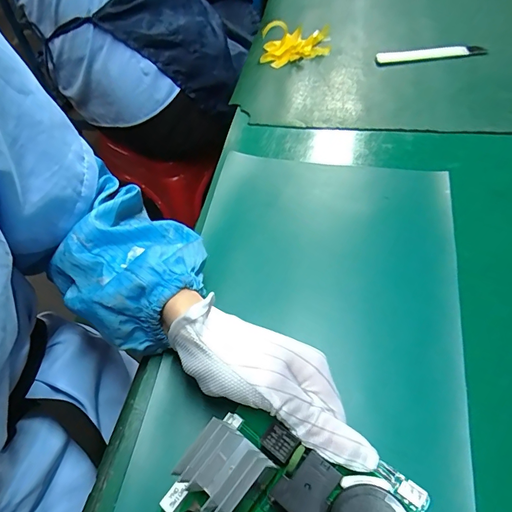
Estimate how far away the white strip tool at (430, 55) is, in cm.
51.0
